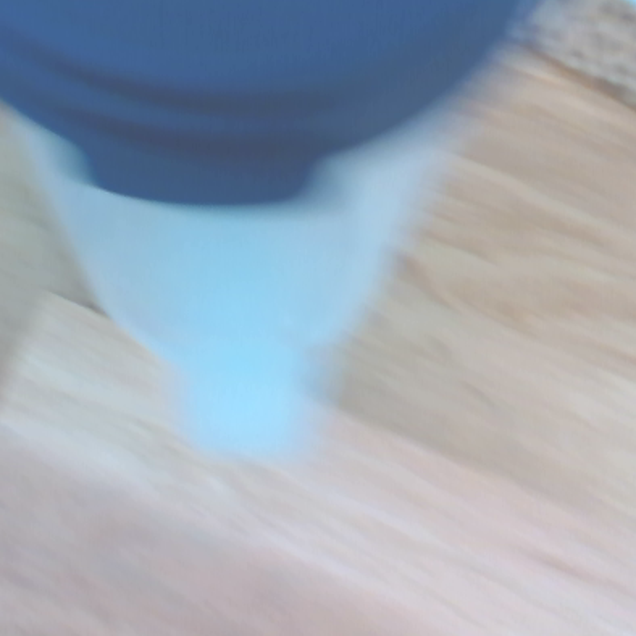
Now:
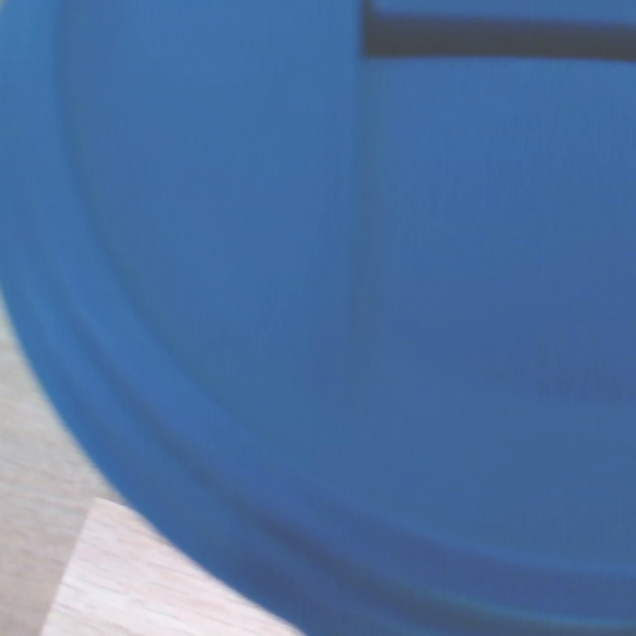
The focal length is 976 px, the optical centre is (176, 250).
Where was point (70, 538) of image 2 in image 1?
[26, 322]
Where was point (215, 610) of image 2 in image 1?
[140, 380]
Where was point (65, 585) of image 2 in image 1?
[26, 362]
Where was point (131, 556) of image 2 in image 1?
[75, 337]
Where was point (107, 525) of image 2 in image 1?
[56, 313]
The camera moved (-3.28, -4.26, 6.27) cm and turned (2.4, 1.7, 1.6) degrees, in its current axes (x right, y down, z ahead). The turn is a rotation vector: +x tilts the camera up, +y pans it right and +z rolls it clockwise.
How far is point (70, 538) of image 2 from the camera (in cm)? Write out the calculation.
In image 1: (26, 322)
Lens distortion: small
With the camera's turn undone = (26, 322) rotated by (-2.4, -1.7, -1.6) degrees = (-2, 368)
Shift in y = 368 - 538 = -170 px
Pixels from centre = 368 - 250 = 118 px
Depth = (focal length * move down - pixels from centre * move ahead) / shift = (976 * (-4.26) - 118 * 6.27) / (-170) = (-4157.76 - 739.86) / (-170) = -4897.62 / (-170) = 28.8 cm
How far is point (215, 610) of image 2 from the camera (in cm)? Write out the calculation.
In image 1: (140, 380)
Lens distortion: small
With the camera's turn undone = (140, 380) rotated by (-2.4, -1.7, -1.6) degrees = (115, 423)
Shift in y = 423 - 610 = -187 px
Pixels from centre = 423 - 250 = 173 px
Depth = (focal length * move down - pixels from centre * move ahead) / shift = (976 * (-4.26) - 173 * 6.27) / (-187) = (-4157.76 - 1084.71) / (-187) = -5242.47 / (-187) = 28.0 cm
